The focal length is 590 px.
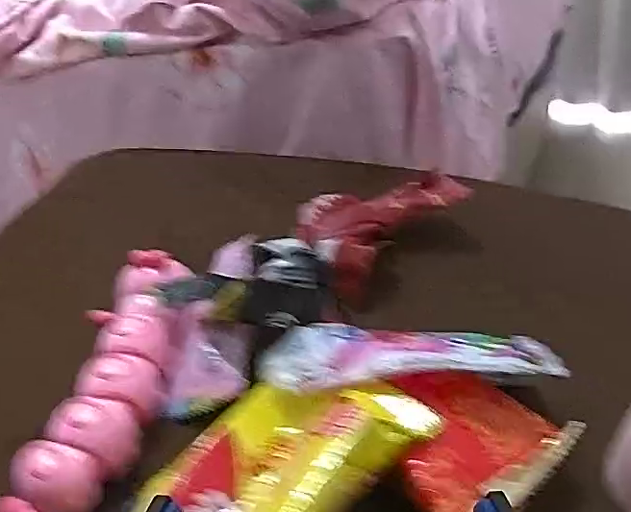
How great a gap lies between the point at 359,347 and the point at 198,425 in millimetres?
72

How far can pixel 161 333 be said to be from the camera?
0.803 feet

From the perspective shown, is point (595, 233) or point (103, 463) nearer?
point (103, 463)

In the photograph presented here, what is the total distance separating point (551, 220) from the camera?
0.374m

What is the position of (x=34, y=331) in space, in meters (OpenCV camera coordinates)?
(-0.145, 0.035, 0.282)

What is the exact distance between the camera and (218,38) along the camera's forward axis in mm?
522

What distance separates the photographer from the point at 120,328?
0.243 meters

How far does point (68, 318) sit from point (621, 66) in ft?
7.070

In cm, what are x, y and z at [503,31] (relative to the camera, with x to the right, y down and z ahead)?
(25.9, -32.6, 77.3)

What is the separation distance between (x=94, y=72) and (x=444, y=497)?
0.581m

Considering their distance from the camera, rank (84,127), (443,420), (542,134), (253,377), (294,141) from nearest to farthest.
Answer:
(443,420)
(253,377)
(294,141)
(84,127)
(542,134)

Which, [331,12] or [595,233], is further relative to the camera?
[331,12]

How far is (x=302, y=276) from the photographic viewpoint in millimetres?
276

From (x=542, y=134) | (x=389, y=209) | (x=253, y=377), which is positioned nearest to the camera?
(x=253, y=377)

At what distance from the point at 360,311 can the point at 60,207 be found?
24.9 cm

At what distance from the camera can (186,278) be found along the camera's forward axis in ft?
0.855

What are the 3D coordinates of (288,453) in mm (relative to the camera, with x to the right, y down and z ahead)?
(-9, 64, 185)

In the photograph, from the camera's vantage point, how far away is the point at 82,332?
281 mm

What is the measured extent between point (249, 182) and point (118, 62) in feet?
0.884

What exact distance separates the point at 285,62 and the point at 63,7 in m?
0.356

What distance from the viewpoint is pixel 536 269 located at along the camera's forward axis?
0.324 m

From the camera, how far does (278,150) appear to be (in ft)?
1.774

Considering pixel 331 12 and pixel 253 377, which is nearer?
pixel 253 377
